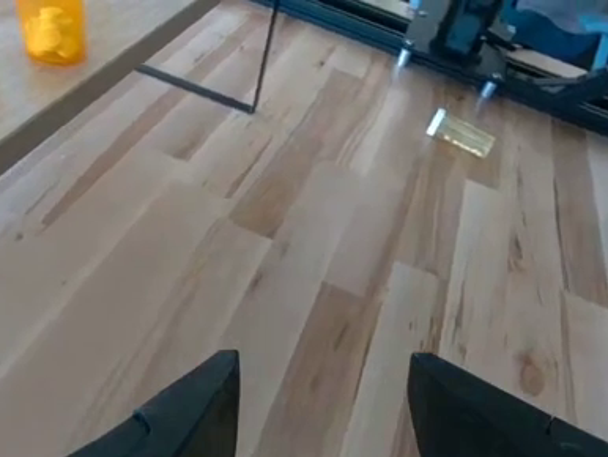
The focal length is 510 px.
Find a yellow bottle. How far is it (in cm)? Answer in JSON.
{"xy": [65, 37], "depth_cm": 19.3}
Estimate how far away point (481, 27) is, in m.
0.581
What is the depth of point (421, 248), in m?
0.406
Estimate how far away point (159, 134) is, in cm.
42.5
